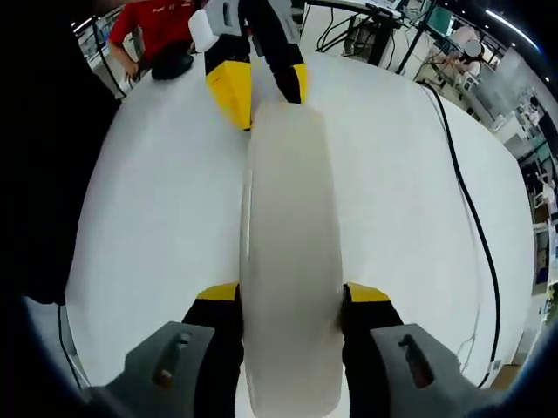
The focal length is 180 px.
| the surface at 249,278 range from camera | 3.6 in. |
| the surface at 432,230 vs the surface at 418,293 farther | The surface at 432,230. |
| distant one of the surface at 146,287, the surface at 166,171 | The surface at 166,171. |
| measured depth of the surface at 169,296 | 4.4 in. |
